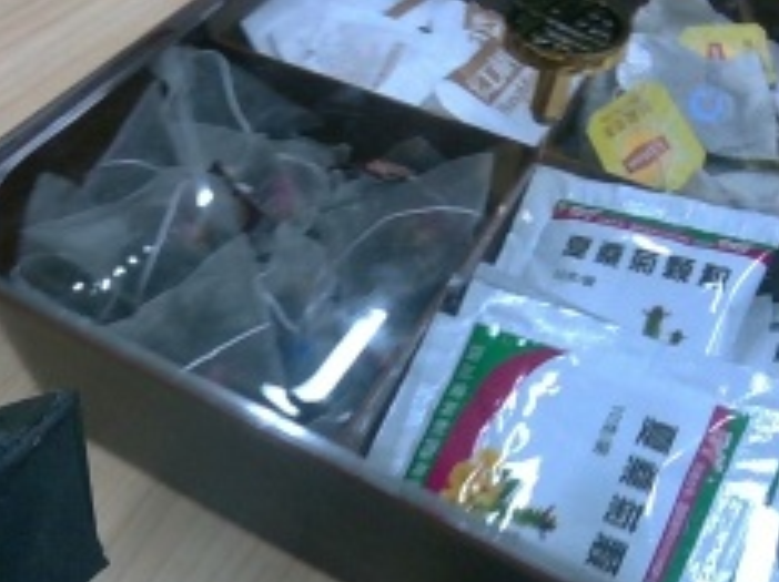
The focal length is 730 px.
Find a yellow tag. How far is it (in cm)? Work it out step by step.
Pixel: (647, 144)
Opposite edges: (604, 169), (684, 121)
Apparent size = sqrt((684 - 604)**2 + (169 - 121)**2) = 93 px
Real size ~ 2.8 cm
Depth = focal length * real size / apparent size = 730 * 2.8 / 93 = 22.0 cm
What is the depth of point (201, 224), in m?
0.190
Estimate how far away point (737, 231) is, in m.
0.189
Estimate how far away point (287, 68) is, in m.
0.236
